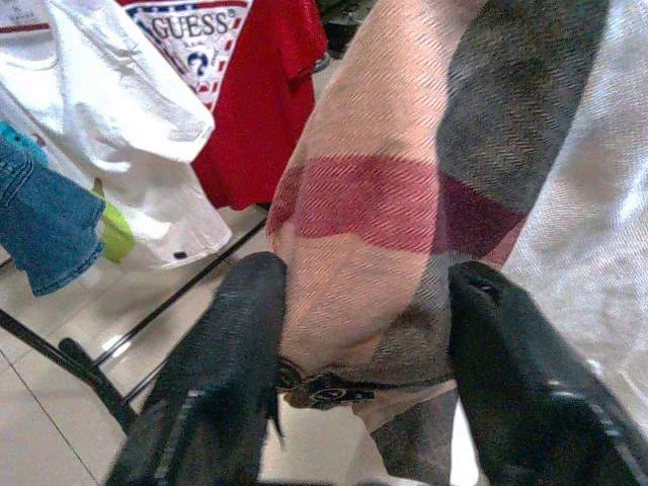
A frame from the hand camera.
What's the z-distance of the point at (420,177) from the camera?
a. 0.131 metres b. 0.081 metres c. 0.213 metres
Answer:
b
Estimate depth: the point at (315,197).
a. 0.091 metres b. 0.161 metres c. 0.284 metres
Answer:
a
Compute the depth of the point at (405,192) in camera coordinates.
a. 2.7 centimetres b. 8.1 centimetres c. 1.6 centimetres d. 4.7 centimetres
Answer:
b
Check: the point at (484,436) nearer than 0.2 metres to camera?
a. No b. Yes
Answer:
b
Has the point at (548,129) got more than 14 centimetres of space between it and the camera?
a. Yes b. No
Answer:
b
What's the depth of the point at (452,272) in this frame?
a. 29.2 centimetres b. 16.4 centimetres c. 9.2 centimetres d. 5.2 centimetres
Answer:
c
